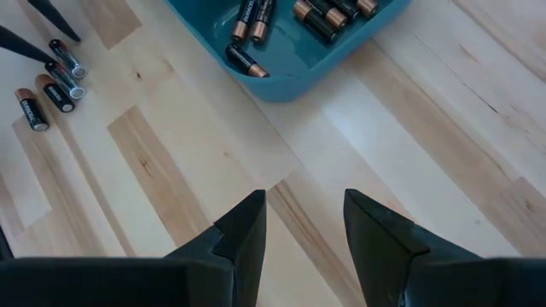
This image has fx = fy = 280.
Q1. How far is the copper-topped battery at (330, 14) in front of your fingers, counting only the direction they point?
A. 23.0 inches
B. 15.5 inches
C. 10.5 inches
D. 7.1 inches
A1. D

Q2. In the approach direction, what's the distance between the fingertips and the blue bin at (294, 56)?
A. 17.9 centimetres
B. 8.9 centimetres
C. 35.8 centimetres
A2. A

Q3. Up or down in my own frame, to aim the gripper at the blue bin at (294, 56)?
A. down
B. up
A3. B

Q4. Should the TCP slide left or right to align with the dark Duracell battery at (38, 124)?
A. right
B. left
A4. B

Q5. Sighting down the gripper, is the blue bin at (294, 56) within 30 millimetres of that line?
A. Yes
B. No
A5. B

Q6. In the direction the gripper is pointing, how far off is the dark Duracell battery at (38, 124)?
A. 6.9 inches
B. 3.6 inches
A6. A

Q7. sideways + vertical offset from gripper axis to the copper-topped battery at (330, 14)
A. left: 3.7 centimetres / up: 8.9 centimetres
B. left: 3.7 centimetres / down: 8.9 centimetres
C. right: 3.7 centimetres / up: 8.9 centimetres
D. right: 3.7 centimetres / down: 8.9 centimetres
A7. C

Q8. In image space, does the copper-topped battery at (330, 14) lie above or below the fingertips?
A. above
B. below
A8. A

